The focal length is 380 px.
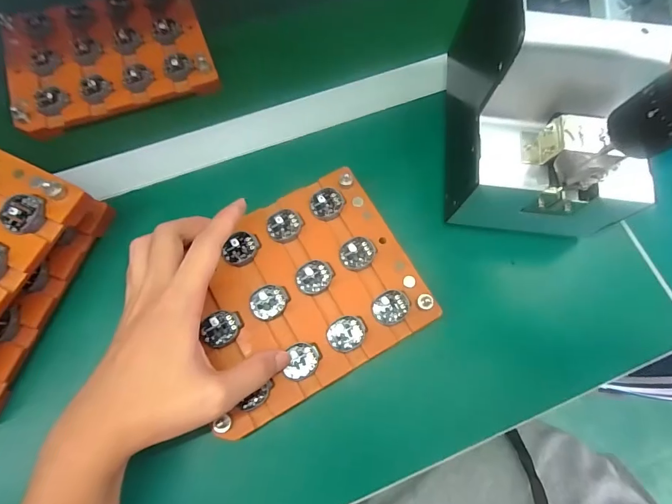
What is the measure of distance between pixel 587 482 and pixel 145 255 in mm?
447

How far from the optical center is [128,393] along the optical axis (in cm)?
20.9

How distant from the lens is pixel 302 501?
36.4 centimetres

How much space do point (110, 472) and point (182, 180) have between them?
22.6 centimetres

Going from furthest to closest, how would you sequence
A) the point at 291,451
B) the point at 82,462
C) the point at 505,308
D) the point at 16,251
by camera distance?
the point at 505,308
the point at 291,451
the point at 16,251
the point at 82,462

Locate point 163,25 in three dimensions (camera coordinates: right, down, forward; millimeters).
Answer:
(-173, -226, 380)

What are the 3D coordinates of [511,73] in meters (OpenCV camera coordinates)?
(0.124, -0.126, 0.268)

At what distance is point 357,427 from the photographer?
0.40 metres

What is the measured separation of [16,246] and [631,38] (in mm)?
407

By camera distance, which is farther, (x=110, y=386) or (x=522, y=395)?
(x=522, y=395)

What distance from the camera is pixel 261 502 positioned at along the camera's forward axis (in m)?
0.34

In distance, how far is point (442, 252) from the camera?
16.06 inches

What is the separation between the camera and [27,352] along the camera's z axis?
0.28m

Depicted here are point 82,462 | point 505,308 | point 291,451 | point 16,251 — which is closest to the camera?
point 82,462

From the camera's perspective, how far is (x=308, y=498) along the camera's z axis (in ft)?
1.21

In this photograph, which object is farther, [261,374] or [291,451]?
[291,451]

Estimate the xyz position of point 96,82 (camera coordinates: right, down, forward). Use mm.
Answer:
(-225, -159, 358)

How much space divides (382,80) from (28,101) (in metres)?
0.33

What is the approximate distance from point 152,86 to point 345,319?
292 millimetres

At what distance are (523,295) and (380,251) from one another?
0.19 metres

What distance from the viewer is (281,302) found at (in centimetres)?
28.8

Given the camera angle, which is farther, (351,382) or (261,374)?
(351,382)

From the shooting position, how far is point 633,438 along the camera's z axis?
38.18 inches
